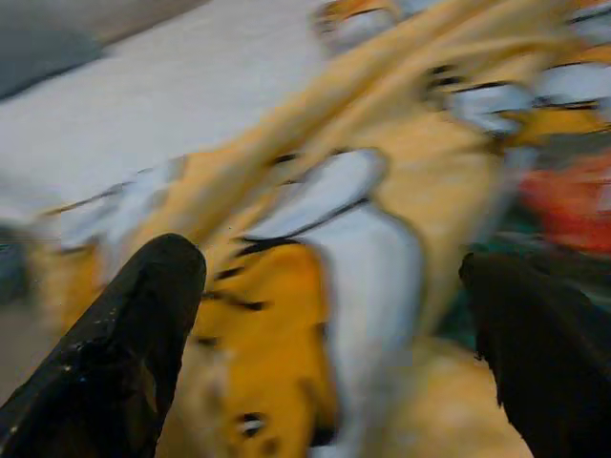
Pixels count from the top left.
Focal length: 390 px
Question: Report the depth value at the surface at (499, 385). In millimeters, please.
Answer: The surface at (499, 385) is at a depth of 85 millimeters.

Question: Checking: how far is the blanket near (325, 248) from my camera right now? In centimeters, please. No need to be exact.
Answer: In this image, the depth of the blanket near (325, 248) is roughly 22 centimeters.

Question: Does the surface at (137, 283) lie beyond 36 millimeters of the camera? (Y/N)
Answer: Y

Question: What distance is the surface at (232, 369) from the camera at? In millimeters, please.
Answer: The estimated depth of the surface at (232, 369) from the camera is 228 millimeters.

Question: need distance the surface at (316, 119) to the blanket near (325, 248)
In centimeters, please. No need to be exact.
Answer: The actual distance between the surface at (316, 119) and the blanket near (325, 248) is close to 14 centimeters.

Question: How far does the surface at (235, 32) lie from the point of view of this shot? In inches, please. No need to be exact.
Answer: Seen from the camera, the surface at (235, 32) lies at a depth of 38 inches.

